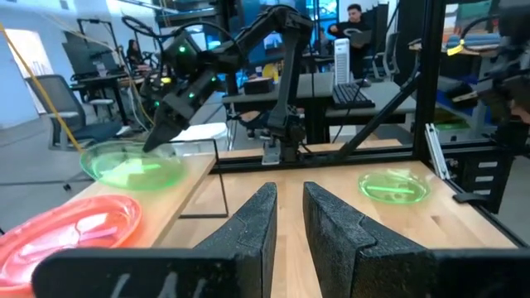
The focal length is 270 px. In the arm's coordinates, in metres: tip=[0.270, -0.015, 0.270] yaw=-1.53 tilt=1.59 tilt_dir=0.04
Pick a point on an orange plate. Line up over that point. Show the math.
Orange plate: pixel (94, 222)
Spot straight below the gripper: below the picture
Error right in the picture ≈ -0.252 m
Error up in the picture ≈ 0.201 m
Picture right, in the arm's axes = (cos(yaw), sin(yaw)) = (cos(-1.53), sin(-1.53)) = (0.041, -0.999)
Picture up, in the arm's axes = (-sin(yaw), cos(yaw)) = (0.999, 0.041)
Move = error right · picture right + error up · picture up = -0.252 · (0.041, -0.999) + 0.201 · (0.999, 0.041) = (0.190, 0.260) m
Target = tip + move = (0.270, -0.015) + (0.190, 0.260) = (0.460, 0.245) m
Distance to move = √(0.190² + 0.260²) = 0.322 m
Lined up already (within 0.02 m)? 0.322 ≥ 0.02, so no
